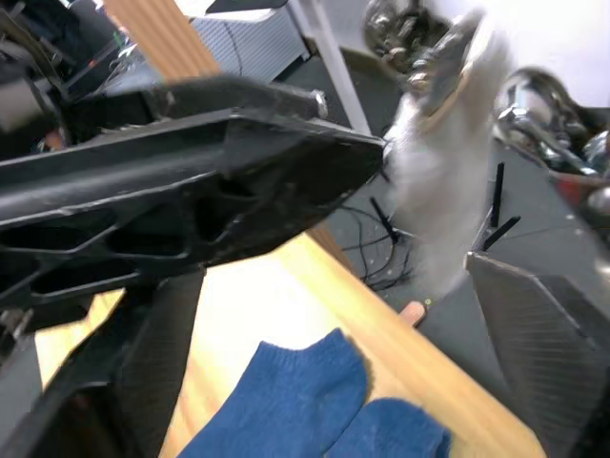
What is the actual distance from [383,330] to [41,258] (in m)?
0.239

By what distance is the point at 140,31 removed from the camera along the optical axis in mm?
290

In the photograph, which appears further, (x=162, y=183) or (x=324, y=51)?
(x=324, y=51)

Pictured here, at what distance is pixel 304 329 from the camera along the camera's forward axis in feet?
0.975

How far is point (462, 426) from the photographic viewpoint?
21.5 cm

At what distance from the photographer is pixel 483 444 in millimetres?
206

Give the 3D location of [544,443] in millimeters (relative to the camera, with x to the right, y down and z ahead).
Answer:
(47, 42, 73)

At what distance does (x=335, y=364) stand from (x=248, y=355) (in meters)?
0.084

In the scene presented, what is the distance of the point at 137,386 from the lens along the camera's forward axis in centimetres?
6.3

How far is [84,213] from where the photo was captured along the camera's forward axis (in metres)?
0.061

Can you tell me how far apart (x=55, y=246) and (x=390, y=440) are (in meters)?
0.219

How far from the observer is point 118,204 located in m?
0.061

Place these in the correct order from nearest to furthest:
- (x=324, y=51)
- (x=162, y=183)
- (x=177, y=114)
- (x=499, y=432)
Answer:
(x=162, y=183)
(x=177, y=114)
(x=499, y=432)
(x=324, y=51)

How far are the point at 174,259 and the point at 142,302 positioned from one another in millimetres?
10

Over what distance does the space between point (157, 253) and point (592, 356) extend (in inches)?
2.99

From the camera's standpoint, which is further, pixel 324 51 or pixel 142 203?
pixel 324 51

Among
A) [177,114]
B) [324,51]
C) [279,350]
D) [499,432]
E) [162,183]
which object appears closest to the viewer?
[162,183]

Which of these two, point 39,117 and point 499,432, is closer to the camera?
point 39,117

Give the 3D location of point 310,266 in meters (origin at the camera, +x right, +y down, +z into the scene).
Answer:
(0.003, 0.035, 0.330)

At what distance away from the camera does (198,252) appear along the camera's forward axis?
0.229ft

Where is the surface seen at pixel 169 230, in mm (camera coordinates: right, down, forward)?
(-25, 1, 67)

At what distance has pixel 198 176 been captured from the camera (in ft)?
0.205

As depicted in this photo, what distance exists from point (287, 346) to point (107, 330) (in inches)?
9.58
